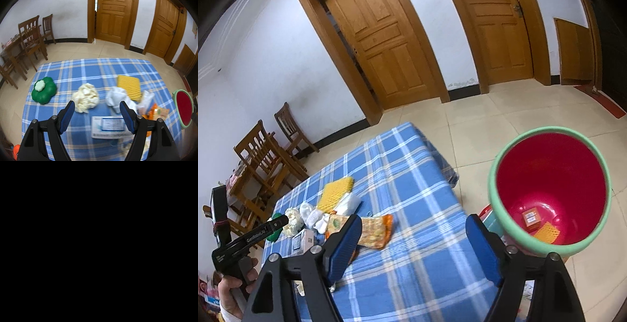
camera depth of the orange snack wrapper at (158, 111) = 13.1 centimeters
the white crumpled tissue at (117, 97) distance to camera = 15.7 centimeters
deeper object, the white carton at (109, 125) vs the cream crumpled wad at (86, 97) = The cream crumpled wad
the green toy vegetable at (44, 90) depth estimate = 17.9 centimeters
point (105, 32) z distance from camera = 160.5 centimeters
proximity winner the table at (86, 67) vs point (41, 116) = Point (41, 116)
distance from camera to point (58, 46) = 160.1 centimeters
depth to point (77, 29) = 140.5 centimeters
